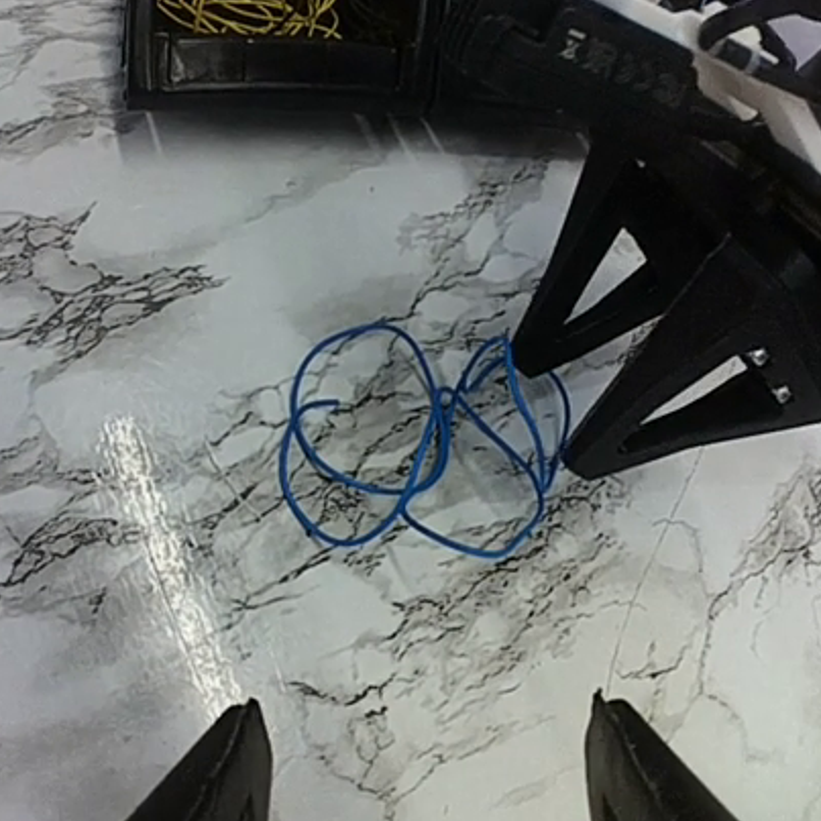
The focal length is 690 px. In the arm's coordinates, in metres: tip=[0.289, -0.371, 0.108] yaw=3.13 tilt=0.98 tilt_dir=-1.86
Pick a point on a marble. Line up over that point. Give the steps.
Marble: at (45, 304)
Going straight down, the gripper lands at: (300, 728)
Gap right in the image ≈ -0.093 m
Gap up in the image ≈ 0.122 m
Image right, in the arm's axes = (cos(yaw), sin(yaw)) = (cos(3.13), sin(3.13)) = (-1.000, 0.012)
Image up, in the arm's axes = (-sin(yaw), cos(yaw)) = (-0.012, -1.000)
Move = gap right * image right + gap up * image up = -0.093 * (-1.000, 0.012) + 0.122 * (-0.012, -1.000) = (0.092, -0.123) m
Target = tip + move = (0.289, -0.371) + (0.092, -0.123) = (0.381, -0.494) m
Distance to move = sqrt(0.092^2 + (-0.123)^2) = 0.154 m
Lined up before the move (within 0.02 m)? 0.154 >= 0.02, so no
